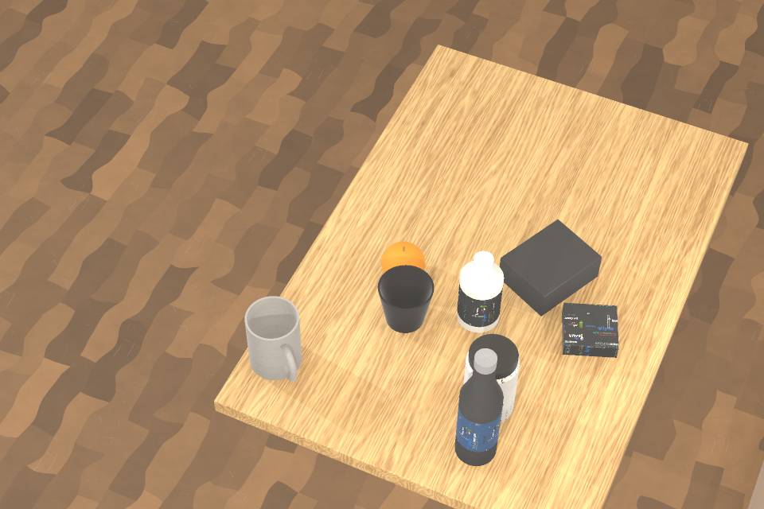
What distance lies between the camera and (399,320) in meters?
2.099

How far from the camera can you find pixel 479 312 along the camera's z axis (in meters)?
2.092

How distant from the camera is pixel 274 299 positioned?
6.718 feet

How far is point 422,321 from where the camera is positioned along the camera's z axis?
2133 mm

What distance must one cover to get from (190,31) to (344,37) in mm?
378

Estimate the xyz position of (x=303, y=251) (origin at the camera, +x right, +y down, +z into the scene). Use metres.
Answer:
(-0.169, -0.006, 3.018)

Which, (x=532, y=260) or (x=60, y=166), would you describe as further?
(x=60, y=166)

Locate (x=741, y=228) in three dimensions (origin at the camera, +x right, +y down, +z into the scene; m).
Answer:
(0.786, -0.057, 3.065)

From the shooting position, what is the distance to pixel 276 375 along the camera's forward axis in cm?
207.0

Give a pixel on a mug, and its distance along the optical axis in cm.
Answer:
(273,325), 209.9 cm

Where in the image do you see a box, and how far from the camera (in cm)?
(550, 267), 214.8 cm

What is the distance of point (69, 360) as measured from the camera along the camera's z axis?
9.318ft

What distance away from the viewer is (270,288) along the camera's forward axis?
2.956m

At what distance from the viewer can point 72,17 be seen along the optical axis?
3470 mm

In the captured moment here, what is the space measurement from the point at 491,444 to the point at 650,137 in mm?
705

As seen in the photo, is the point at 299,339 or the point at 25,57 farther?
the point at 25,57

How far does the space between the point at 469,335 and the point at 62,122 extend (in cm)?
148.4

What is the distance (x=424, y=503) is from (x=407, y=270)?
0.691m

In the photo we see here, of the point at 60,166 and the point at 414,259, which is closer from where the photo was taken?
the point at 414,259
